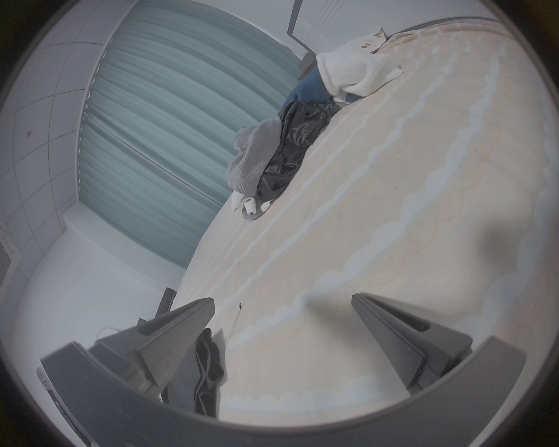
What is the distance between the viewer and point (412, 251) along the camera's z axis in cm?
7.1

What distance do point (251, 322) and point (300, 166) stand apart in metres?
0.28

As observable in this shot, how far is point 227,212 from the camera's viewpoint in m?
0.83

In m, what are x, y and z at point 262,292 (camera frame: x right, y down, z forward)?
(-0.021, 0.084, 0.174)

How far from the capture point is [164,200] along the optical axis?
5.317 feet

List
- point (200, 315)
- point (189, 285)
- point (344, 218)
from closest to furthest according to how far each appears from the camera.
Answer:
point (200, 315)
point (344, 218)
point (189, 285)

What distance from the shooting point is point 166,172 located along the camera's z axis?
1423 mm

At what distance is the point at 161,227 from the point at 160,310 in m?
1.23

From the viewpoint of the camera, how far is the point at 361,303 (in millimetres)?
75

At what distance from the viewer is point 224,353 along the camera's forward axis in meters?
0.16

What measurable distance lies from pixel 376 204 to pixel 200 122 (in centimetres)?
166.4

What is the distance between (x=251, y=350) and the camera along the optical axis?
13.1 centimetres

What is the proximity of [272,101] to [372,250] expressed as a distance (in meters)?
1.54

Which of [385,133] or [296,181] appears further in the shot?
[296,181]

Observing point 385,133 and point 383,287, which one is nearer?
point 383,287

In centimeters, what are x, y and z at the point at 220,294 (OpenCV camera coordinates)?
(-11.8, 14.2, 27.8)

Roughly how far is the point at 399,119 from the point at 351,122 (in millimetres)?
107

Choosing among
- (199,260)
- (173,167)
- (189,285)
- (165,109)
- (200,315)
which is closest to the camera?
(200,315)

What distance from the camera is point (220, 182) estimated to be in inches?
61.82

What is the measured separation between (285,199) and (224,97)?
1456 mm

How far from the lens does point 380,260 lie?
3.38 inches

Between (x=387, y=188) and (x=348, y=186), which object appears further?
(x=348, y=186)

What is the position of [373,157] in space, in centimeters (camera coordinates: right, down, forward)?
(9.9, -6.9, 13.5)
